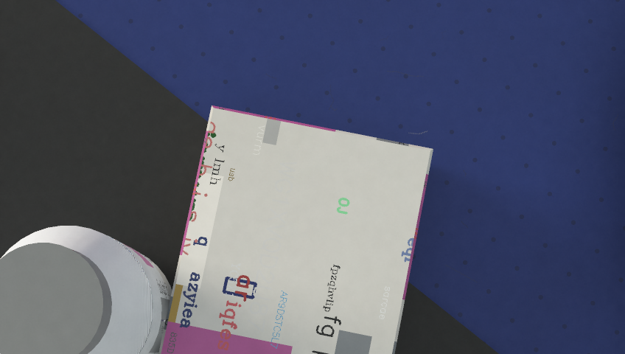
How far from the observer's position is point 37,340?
0.982ft

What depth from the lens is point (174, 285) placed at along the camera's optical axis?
0.37 m

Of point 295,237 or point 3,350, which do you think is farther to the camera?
point 295,237

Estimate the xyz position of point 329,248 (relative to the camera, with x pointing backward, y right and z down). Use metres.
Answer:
(-0.370, 0.005, 0.021)

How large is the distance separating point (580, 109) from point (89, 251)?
6.80 inches

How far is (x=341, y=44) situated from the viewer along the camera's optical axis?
40.8cm

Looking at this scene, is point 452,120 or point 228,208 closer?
point 228,208

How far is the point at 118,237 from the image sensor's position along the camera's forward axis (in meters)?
0.40

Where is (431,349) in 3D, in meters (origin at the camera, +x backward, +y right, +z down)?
(-0.394, 0.038, 0.054)

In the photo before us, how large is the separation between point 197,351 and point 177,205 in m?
0.06

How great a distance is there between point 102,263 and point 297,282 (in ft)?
0.23

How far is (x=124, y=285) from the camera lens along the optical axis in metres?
0.32

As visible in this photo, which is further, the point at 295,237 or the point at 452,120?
the point at 452,120

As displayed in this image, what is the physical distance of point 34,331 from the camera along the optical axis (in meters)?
0.30

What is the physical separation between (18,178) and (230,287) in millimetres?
84

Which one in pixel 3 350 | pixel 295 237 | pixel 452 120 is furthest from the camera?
pixel 452 120

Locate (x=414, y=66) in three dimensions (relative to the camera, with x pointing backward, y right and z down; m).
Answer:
(-0.407, 0.033, -0.036)

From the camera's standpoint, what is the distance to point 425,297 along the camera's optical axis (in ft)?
1.30

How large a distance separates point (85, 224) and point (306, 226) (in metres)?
0.08

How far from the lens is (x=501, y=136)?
404 mm

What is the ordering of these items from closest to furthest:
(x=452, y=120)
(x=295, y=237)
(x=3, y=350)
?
(x=3, y=350) < (x=295, y=237) < (x=452, y=120)

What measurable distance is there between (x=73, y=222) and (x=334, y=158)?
89mm

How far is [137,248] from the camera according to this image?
399mm
